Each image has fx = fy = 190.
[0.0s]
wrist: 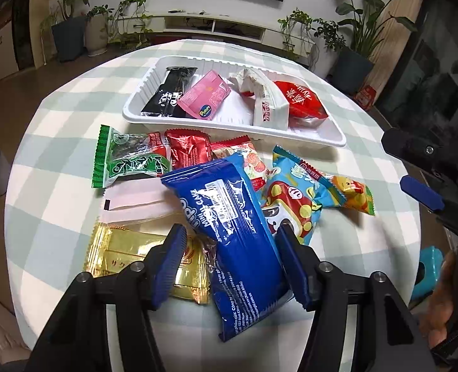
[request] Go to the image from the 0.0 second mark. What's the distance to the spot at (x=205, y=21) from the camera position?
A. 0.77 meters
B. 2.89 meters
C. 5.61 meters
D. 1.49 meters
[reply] D.
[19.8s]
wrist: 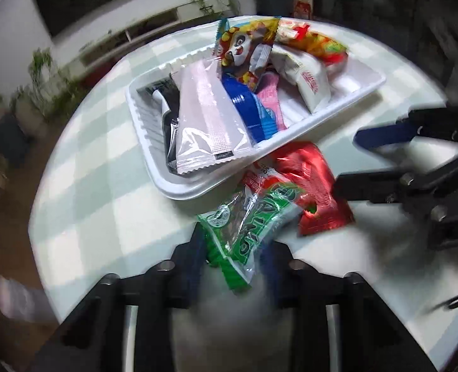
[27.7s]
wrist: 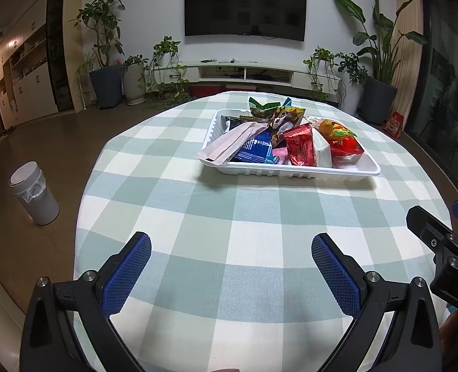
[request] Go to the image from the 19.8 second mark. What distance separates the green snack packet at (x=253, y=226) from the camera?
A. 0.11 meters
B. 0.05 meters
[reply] A.
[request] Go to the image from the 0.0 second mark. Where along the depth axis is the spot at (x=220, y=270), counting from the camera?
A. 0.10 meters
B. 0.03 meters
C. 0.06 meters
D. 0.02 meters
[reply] A.
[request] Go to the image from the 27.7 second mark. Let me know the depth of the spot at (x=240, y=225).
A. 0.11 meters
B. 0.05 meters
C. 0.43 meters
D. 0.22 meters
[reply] D.
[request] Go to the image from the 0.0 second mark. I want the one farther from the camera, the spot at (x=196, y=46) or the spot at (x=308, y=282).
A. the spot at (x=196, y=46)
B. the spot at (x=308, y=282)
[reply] A.
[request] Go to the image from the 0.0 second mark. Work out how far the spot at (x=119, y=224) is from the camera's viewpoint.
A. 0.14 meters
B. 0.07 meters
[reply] A.
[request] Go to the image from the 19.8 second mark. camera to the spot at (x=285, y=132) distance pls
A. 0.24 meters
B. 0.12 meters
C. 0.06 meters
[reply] B.
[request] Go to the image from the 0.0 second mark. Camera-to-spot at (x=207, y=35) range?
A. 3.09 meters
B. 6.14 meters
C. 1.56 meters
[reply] C.
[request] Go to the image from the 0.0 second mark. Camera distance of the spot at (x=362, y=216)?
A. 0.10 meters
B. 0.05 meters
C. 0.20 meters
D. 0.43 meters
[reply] C.
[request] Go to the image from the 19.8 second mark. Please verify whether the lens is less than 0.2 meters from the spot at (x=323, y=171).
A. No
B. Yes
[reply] B.
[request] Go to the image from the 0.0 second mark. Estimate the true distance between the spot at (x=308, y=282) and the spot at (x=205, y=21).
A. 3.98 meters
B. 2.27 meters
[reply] B.
